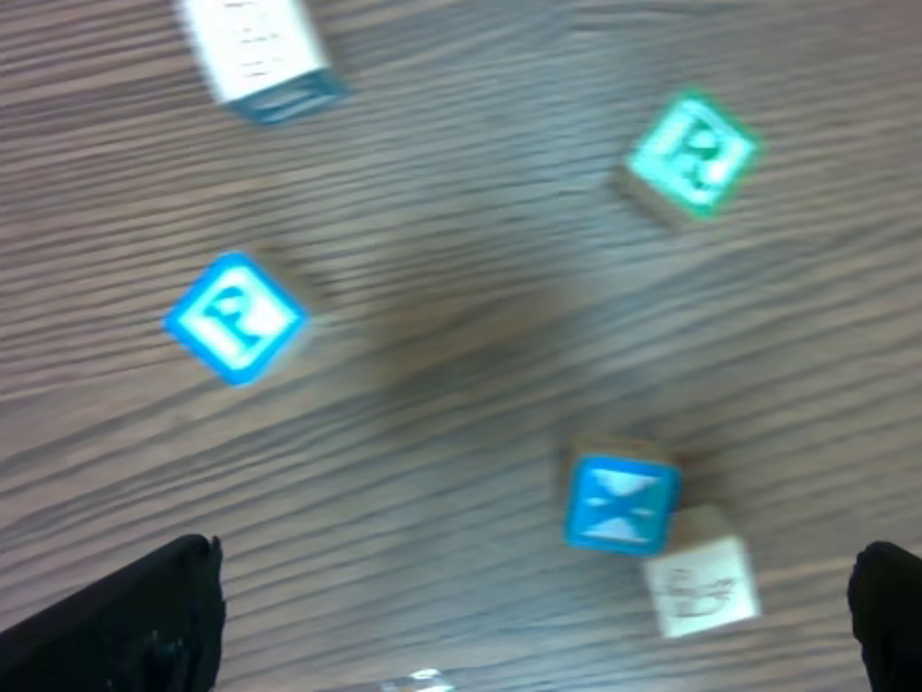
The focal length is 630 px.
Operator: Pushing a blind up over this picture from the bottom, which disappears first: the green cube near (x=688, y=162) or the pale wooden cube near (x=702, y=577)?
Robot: the pale wooden cube
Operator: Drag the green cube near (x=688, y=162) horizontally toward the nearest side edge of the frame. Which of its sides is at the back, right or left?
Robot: left
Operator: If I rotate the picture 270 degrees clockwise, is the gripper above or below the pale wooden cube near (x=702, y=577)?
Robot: below
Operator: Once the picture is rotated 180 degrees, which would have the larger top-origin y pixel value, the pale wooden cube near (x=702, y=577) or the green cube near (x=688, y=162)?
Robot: the green cube
